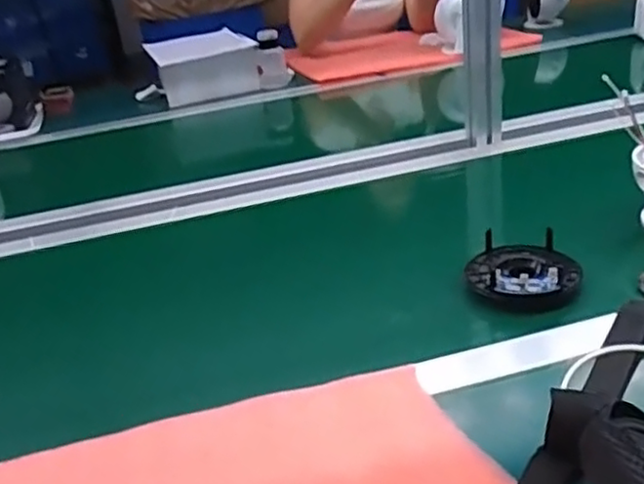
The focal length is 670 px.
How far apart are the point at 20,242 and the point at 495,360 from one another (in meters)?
0.619

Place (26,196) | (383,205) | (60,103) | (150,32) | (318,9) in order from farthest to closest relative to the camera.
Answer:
(150,32)
(383,205)
(318,9)
(60,103)
(26,196)

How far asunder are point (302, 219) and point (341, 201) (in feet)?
0.372

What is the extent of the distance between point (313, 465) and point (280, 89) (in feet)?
3.582

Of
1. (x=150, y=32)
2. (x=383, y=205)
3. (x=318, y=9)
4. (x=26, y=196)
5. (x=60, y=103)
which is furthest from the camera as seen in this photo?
(x=150, y=32)

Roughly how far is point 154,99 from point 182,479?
1.180 metres

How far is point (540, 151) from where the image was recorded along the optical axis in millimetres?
965

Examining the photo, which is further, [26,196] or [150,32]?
[150,32]

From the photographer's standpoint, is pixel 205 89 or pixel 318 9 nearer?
pixel 205 89

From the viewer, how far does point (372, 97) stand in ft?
6.159

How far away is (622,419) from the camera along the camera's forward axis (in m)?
0.350

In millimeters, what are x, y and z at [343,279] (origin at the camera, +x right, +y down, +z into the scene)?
(63, 107, 1913)

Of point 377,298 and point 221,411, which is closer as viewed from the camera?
point 221,411

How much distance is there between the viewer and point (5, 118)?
1311 mm

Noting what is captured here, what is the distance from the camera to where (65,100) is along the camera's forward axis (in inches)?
58.37

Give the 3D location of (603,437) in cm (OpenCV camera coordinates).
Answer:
(14.7, 10.2, 35.0)

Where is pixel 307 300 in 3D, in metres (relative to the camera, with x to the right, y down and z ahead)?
(-0.040, 0.166, 1.916)

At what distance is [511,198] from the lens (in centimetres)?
101.5

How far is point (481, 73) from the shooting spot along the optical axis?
0.928 m

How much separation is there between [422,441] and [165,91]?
3.572 feet

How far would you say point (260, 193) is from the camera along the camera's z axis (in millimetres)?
962

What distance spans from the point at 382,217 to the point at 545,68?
554 millimetres

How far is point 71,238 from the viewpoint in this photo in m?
0.898
